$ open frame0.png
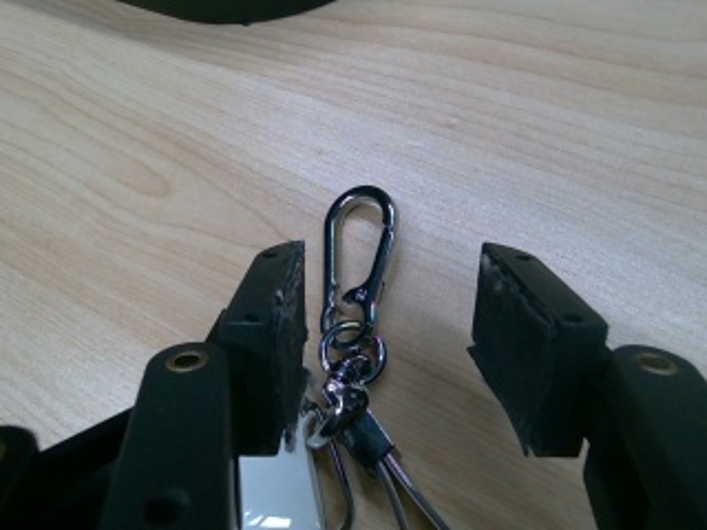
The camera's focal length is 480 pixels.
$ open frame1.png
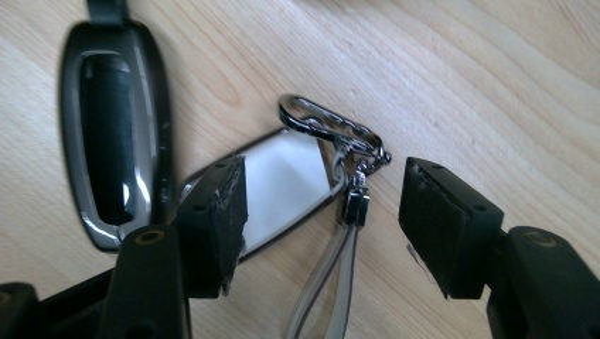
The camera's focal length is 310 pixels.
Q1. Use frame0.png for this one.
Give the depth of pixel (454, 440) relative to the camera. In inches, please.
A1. About 4.6 inches.

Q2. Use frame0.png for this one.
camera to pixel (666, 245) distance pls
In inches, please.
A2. I'd estimate 4.9 inches.

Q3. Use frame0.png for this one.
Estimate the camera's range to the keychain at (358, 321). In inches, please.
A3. About 5.1 inches.

